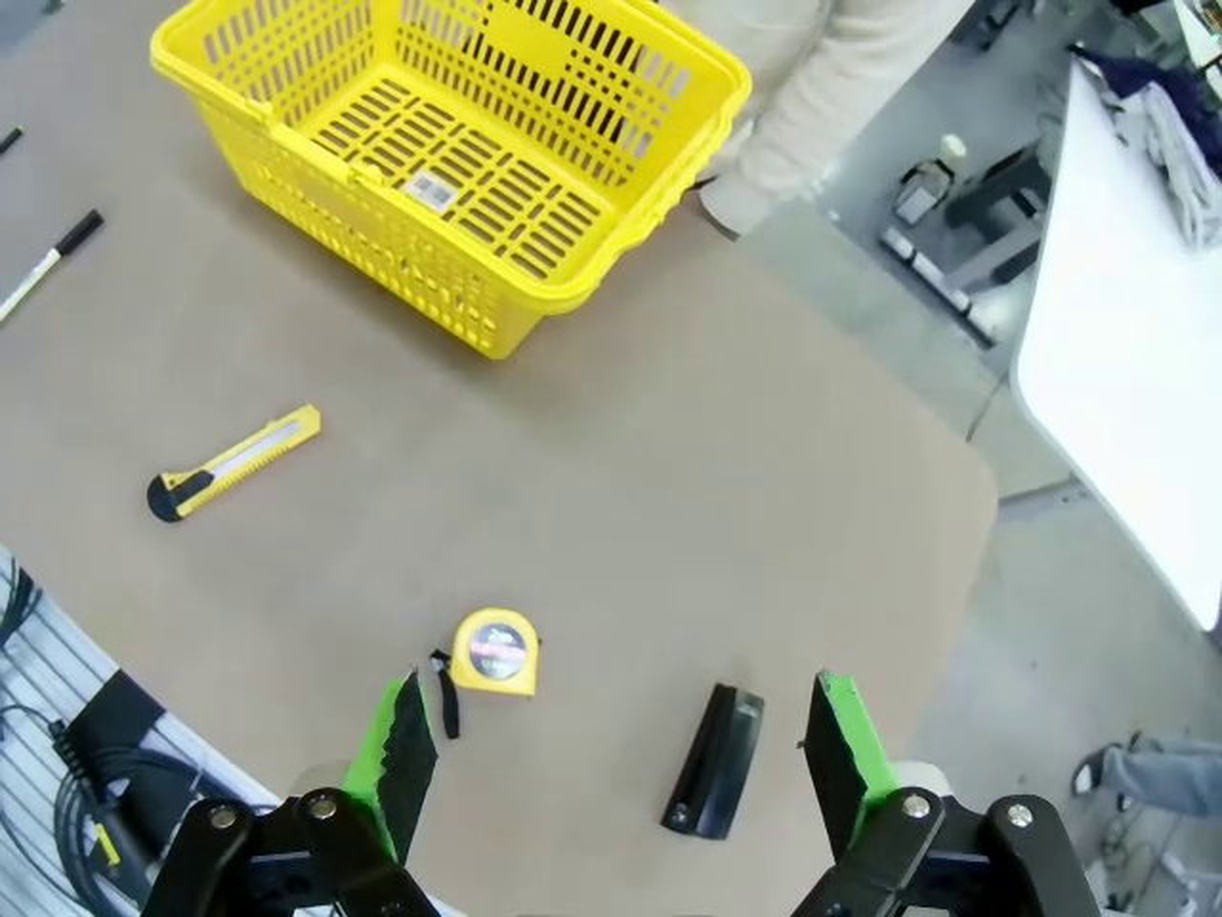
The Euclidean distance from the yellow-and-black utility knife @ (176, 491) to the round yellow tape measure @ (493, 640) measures 25 cm.
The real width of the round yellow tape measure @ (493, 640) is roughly 6 cm.
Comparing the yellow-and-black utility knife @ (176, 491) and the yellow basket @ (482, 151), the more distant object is the yellow basket.
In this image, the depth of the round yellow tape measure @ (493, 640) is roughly 46 cm.
